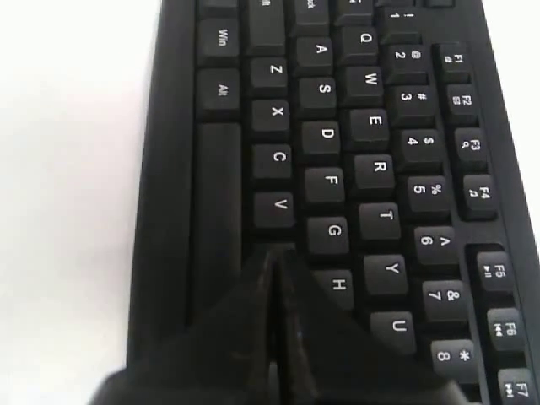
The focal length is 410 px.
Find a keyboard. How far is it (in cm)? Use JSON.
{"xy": [334, 131], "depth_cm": 15.9}
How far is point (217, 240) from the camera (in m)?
0.146
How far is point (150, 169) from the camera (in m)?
0.157
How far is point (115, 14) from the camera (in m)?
0.189
